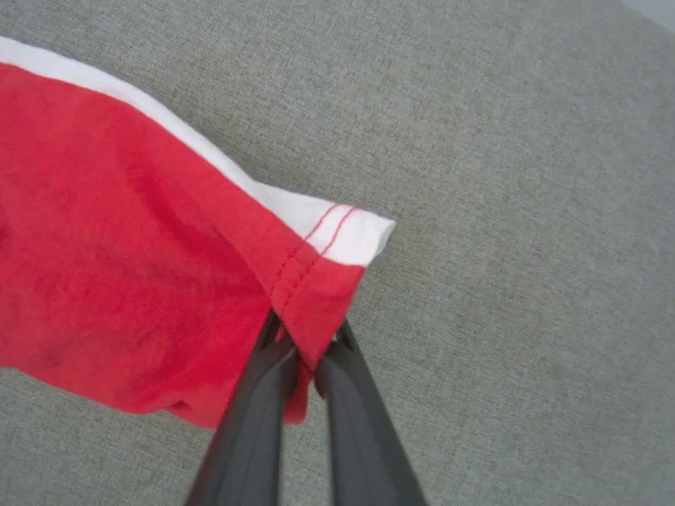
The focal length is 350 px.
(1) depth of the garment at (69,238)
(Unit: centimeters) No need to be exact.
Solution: 14 cm
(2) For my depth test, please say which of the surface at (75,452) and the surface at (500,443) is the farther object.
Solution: the surface at (500,443)
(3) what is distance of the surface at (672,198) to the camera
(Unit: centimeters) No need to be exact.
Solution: 22 cm
